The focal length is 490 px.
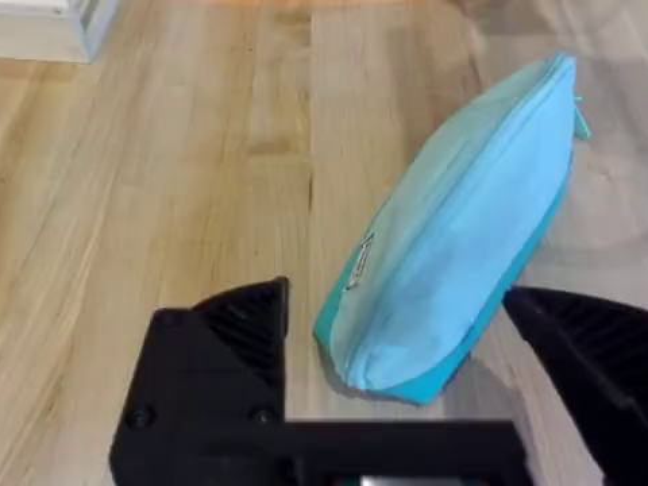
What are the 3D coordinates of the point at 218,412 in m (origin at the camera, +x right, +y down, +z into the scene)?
(-0.023, 0.037, 0.104)

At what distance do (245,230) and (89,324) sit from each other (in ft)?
0.36

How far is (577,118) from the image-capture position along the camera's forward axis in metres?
0.39

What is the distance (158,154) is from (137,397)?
275mm

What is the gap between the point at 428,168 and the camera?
0.25 m

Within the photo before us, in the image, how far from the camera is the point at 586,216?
1.126 ft

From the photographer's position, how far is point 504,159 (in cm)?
24.3

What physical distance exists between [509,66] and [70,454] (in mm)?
416

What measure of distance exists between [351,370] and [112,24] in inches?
14.57

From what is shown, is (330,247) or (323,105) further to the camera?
(323,105)

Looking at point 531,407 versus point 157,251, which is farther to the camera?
point 157,251

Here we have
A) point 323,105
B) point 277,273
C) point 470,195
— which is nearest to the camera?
point 470,195

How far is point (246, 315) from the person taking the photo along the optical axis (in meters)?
0.14

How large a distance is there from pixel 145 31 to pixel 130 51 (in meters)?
0.03

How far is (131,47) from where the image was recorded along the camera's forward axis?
1.336 feet

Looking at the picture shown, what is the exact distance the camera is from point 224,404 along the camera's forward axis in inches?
4.19

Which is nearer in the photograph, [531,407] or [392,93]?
[531,407]

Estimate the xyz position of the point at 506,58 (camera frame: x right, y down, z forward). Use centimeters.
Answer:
(15.1, -15.3, 42.0)

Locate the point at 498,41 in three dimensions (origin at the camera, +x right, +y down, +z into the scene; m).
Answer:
(0.148, -0.171, 0.431)

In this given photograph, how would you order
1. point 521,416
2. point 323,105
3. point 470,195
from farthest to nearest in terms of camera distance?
point 323,105, point 521,416, point 470,195

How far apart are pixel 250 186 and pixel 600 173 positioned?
24.8 centimetres

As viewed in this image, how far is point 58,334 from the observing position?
28.1 centimetres

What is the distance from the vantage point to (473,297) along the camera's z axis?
0.839 feet
